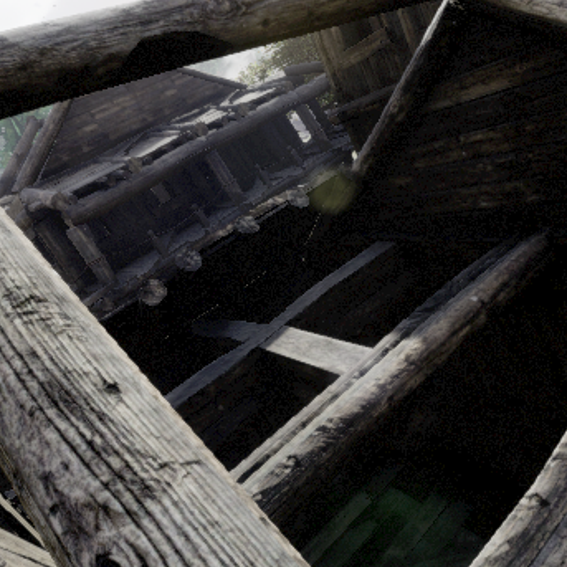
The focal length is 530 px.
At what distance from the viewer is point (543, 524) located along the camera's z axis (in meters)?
2.37

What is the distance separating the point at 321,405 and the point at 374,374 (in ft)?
1.60

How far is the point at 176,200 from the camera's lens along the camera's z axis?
1761cm

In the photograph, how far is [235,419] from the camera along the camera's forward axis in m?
5.75

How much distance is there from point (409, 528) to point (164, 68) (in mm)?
8145

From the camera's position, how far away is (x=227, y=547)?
1223 mm

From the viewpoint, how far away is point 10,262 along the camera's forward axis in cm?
199

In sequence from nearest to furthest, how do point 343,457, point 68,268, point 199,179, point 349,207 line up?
1. point 343,457
2. point 349,207
3. point 68,268
4. point 199,179

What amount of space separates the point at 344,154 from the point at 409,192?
12.7 m

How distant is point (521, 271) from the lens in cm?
486

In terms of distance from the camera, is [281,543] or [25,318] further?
[25,318]

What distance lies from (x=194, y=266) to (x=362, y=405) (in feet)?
8.36

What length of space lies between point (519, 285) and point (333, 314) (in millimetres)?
2294

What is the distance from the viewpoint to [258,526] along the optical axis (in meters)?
1.32

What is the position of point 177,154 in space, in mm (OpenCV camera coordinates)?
(-2935, -3737, 15556)

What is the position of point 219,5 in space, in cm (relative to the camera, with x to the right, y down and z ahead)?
(-41, -186, 354)

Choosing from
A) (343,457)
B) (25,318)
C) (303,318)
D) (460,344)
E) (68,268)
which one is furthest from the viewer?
(68,268)

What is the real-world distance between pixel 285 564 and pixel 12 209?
18039mm

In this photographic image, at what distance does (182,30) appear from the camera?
3.45 m

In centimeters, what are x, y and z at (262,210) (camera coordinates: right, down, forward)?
(-23, -92, 668)

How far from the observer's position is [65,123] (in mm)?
16430

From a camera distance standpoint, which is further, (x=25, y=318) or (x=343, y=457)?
(x=343, y=457)

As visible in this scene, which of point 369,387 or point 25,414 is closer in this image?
point 25,414
